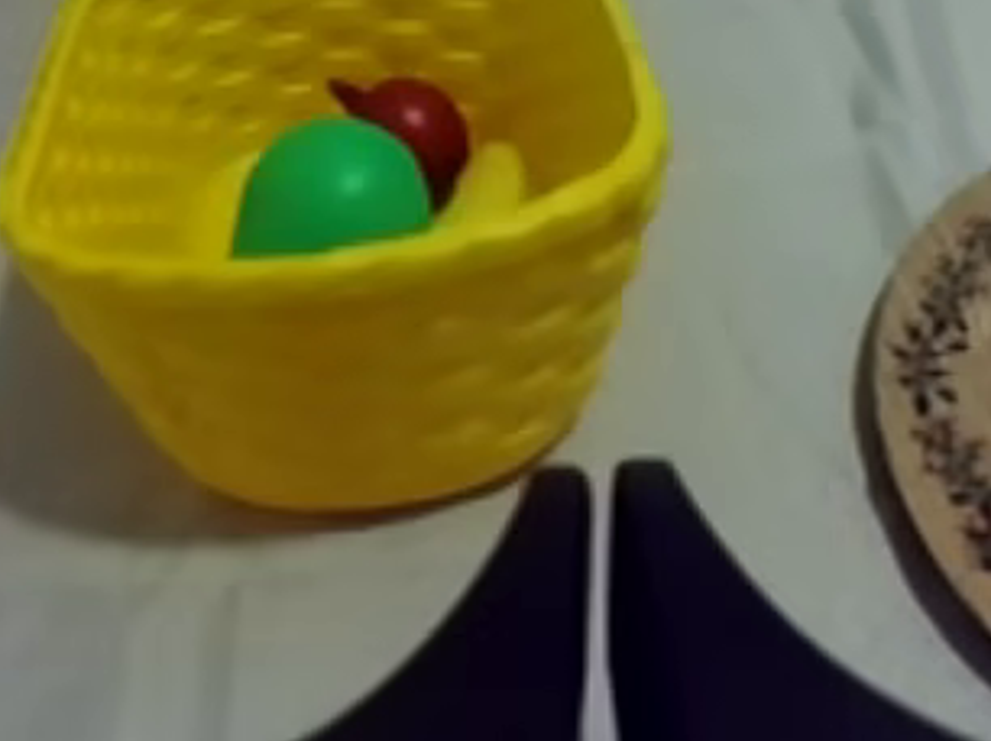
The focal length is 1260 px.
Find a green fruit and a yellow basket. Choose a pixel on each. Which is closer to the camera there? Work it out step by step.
Green fruit: pixel (338, 195), depth ≈ 42.2 cm
Yellow basket: pixel (354, 376), depth ≈ 33.2 cm
Compare the depths: 33.2 < 42.2
Closer: yellow basket
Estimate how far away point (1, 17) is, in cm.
67.1
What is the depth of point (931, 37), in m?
0.58
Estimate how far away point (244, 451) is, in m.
0.36
